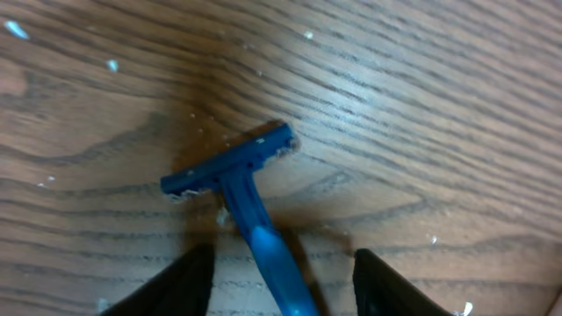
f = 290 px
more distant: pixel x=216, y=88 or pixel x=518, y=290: Pixel x=518, y=290.
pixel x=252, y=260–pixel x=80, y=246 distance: 5.7 cm.
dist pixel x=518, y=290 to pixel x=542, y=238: 2.4 cm.
